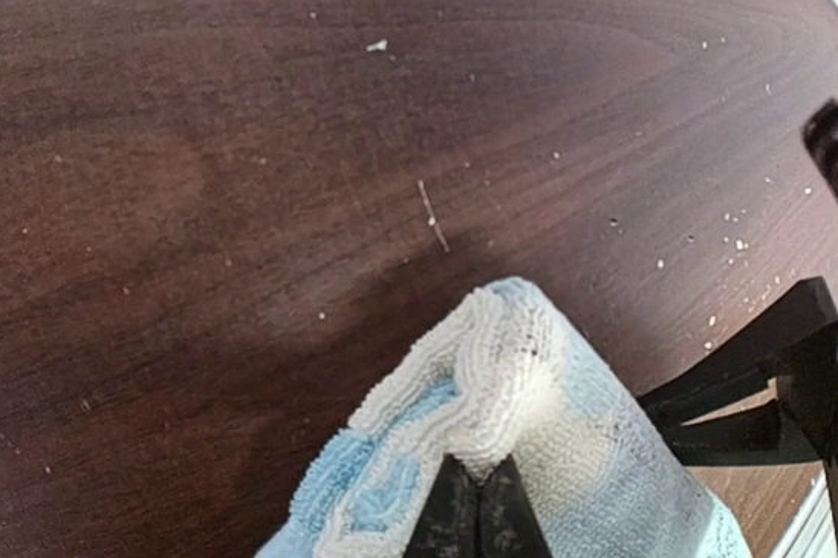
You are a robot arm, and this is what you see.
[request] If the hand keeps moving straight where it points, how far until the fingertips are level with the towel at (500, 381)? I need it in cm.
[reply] 0.6 centimeters
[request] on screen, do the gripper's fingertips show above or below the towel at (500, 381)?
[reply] below
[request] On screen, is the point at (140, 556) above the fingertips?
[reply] no
